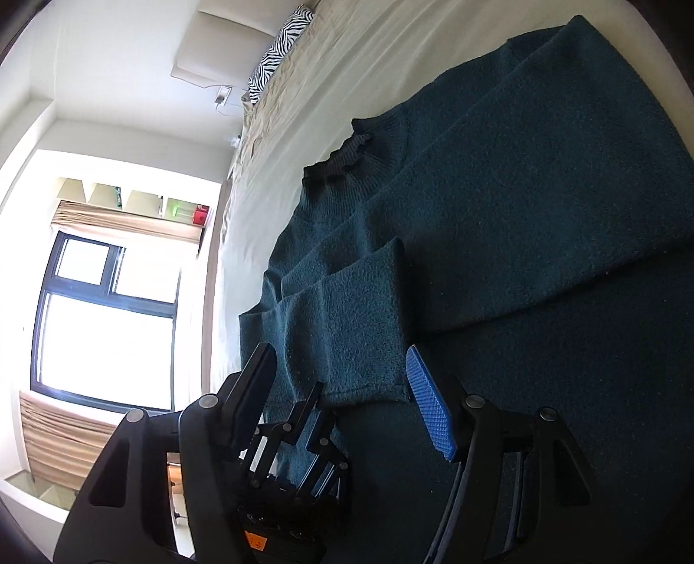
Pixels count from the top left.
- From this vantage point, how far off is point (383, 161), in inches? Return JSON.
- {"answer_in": 8.5}
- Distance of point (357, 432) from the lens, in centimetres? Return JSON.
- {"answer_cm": 18.7}
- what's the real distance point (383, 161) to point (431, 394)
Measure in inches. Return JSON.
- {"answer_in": 7.6}
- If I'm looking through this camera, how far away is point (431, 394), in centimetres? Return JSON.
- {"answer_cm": 8.2}
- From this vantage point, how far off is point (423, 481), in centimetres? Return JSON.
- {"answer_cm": 12.8}
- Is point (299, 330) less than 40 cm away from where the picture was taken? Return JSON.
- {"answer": true}
